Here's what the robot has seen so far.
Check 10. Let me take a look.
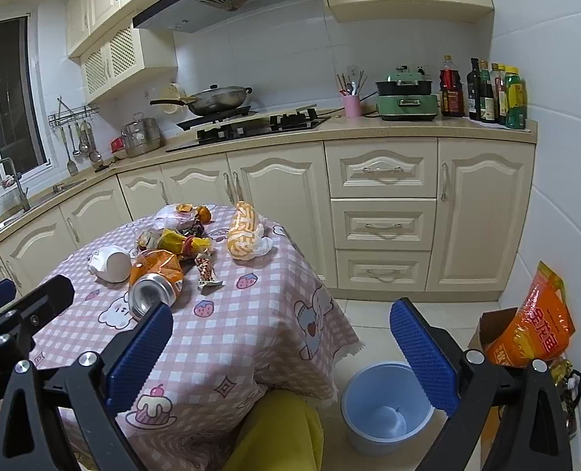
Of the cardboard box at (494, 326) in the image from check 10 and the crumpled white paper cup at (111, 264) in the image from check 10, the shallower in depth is the crumpled white paper cup.
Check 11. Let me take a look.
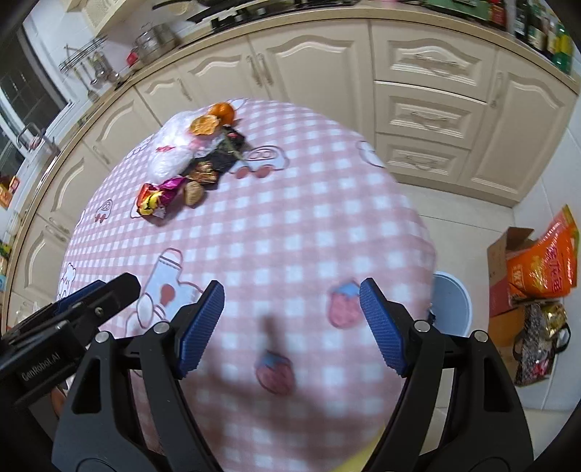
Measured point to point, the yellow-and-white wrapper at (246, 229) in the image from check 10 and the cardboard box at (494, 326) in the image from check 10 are 982 millimeters apart.
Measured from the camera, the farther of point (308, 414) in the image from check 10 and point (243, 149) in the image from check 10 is point (243, 149) in the image from check 10.
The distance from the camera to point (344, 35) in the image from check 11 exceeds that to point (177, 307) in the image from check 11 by 278 millimeters.
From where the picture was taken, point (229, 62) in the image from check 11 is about 634 millimeters away.
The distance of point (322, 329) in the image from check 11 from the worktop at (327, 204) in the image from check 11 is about 96 millimeters.
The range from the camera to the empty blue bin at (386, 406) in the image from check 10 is 721 millimeters.
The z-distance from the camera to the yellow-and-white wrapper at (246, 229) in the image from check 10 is 390 millimeters.
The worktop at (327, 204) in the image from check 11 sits 177 millimeters from the camera.
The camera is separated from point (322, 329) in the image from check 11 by 135 millimeters.
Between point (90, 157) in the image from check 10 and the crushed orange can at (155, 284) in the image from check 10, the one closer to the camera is the crushed orange can at (155, 284) in the image from check 10.
